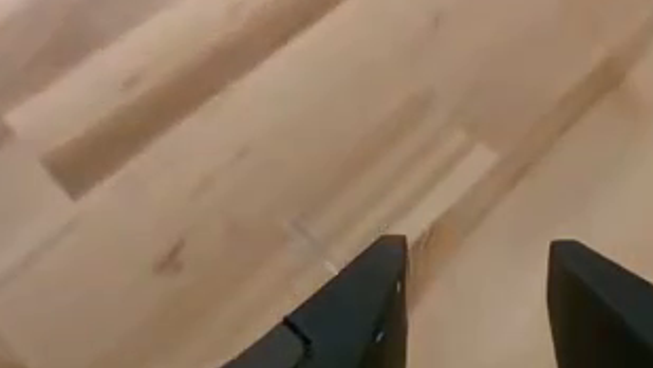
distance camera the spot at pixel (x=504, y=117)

~25.0 cm.

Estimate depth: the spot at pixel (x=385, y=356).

~7.9 cm.

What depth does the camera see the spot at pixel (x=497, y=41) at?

~26.5 cm.

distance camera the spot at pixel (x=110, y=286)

~23.3 cm.

